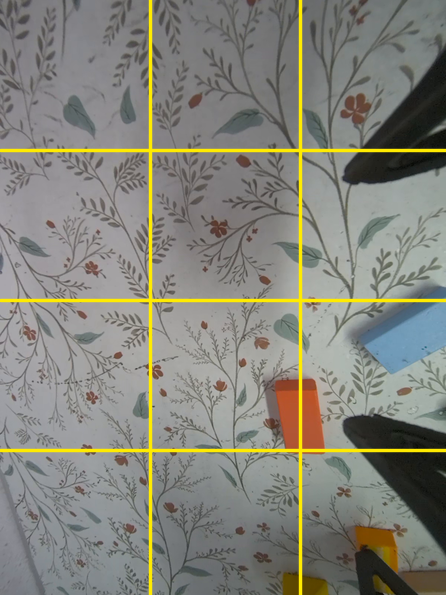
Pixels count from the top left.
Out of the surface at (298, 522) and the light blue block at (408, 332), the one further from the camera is the surface at (298, 522).
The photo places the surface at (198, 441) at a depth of 24.6 cm.
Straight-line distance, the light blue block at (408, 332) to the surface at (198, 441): 19.8 cm.
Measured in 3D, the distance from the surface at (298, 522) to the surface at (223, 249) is 27.2 cm.
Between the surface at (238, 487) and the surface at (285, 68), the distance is 34.7 cm.
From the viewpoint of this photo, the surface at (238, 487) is 25.0 cm away.
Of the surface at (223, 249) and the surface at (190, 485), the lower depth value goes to the surface at (223, 249).
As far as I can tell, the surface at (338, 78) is 15.3 cm from the camera.
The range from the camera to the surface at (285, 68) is 15.6 cm.
